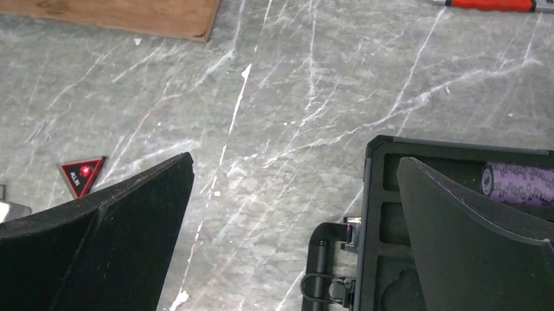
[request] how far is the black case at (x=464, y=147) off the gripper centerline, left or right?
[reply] right by 16.9 centimetres
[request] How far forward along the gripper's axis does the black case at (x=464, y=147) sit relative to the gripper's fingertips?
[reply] 13.4 centimetres
